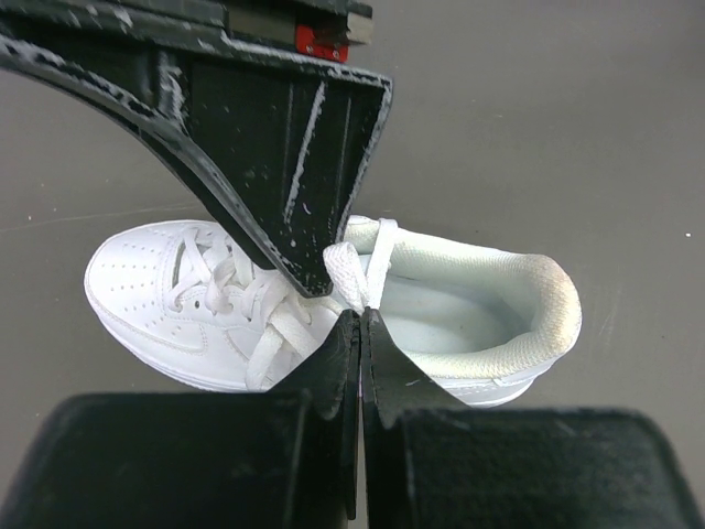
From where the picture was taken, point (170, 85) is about 3.9 inches away.
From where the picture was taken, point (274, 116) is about 4.8 inches away.
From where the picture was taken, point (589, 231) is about 11.6 inches away.
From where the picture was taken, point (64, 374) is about 11.6 inches away.
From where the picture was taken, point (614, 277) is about 11.1 inches away.
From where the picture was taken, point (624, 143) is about 12.4 inches away.
